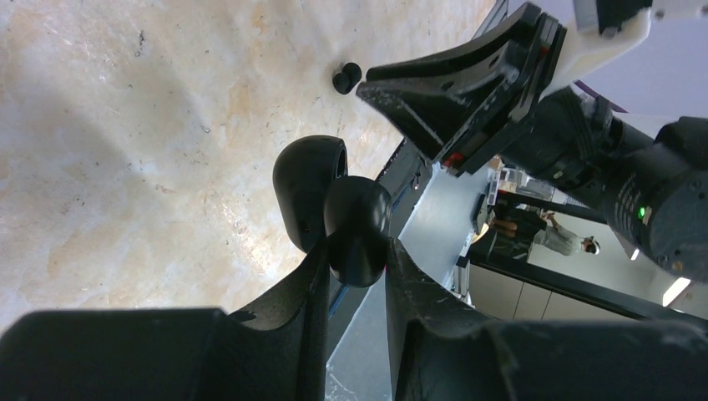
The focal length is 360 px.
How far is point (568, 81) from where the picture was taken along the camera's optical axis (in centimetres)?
17.4

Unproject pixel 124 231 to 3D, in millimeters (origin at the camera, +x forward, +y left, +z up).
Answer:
(174, 115, -15)

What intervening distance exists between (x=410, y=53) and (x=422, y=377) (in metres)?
0.377

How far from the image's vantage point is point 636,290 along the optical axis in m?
3.943

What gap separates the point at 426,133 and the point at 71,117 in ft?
0.645

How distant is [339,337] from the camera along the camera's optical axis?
41.1cm

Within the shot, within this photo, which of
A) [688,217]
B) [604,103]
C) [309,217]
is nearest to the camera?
[309,217]

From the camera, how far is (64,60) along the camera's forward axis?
0.447 ft

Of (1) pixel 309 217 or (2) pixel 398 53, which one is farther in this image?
(2) pixel 398 53

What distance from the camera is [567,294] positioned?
12.959 feet

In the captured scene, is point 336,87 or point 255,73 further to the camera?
point 336,87

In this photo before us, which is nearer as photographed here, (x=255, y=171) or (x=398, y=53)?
(x=255, y=171)

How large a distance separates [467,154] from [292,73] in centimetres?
12.9

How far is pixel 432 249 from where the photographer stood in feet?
2.163

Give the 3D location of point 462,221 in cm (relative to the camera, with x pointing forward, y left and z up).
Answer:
(81.8, -23.2, -4.8)

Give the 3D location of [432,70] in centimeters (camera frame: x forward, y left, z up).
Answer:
(24.1, -4.9, 8.7)

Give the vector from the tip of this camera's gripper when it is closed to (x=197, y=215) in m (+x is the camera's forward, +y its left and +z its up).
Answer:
(0.059, 0.094, 0.011)

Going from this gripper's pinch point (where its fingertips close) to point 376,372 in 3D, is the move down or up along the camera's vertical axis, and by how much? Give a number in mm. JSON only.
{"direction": "down", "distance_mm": 248}

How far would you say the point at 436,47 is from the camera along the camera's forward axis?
0.447 metres

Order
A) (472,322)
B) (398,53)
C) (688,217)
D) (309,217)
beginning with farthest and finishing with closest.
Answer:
1. (398,53)
2. (688,217)
3. (309,217)
4. (472,322)

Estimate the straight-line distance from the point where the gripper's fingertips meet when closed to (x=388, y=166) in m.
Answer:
0.276

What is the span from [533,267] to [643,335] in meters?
4.681

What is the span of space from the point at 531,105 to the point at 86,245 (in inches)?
8.77

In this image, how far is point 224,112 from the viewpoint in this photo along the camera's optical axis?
0.205 m

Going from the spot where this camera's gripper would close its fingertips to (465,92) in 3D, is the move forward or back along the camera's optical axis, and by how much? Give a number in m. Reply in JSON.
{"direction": "forward", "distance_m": 0.054}

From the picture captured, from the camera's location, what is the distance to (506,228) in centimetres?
529.9

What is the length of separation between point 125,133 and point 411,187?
1.182 feet
